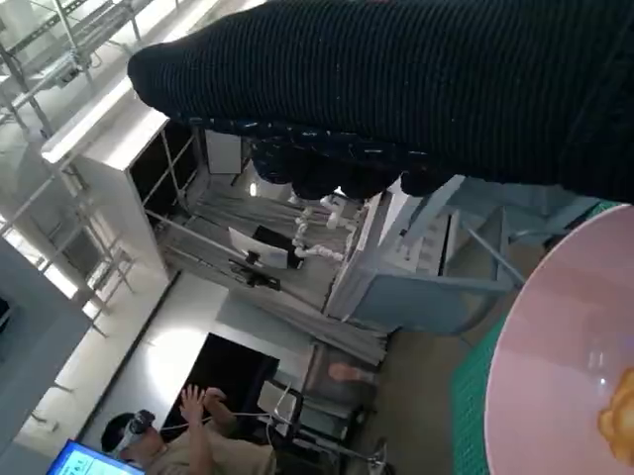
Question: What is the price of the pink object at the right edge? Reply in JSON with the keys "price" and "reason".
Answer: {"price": null, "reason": "The photo doesn't show what it costs, so I can't tell."}

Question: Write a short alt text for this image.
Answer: A tilted view of an indoor workspace, with a dark ribbed shape across the top and a pink rounded object at the right edge.

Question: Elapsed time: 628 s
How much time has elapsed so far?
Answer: 628 seconds have elapsed.

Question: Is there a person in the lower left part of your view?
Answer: Yes, there is.

Question: Find the distance between the glove at (x=396, y=89) and the camera. No need to be exact.
Answer: 7 cm

